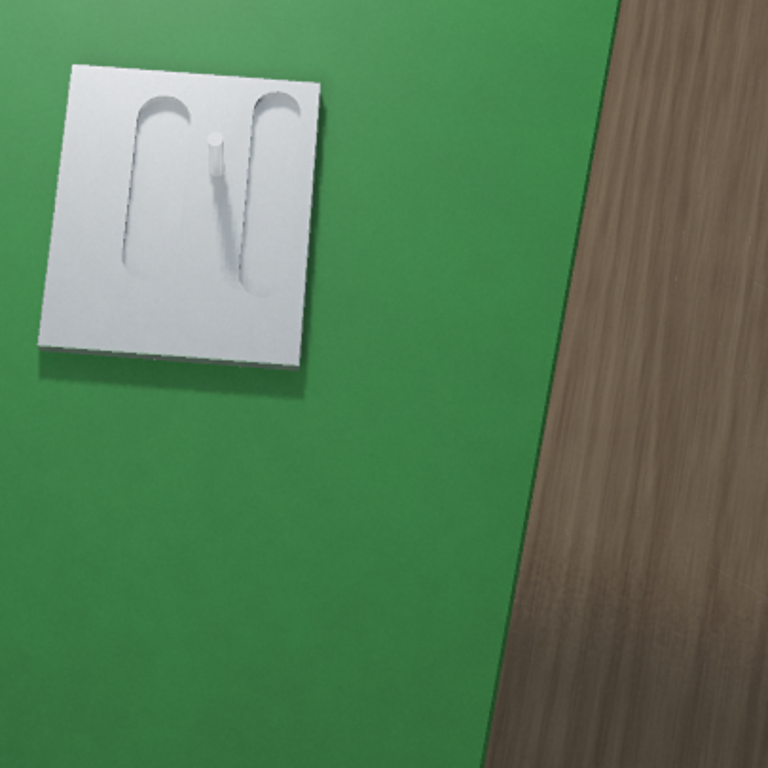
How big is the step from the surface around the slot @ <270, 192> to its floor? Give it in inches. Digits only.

0.2

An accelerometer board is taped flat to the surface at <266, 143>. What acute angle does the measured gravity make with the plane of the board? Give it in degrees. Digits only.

90

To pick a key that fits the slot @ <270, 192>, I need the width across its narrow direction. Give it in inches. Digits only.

0.8

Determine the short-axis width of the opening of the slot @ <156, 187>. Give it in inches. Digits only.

0.9

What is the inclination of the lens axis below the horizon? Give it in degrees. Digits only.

74

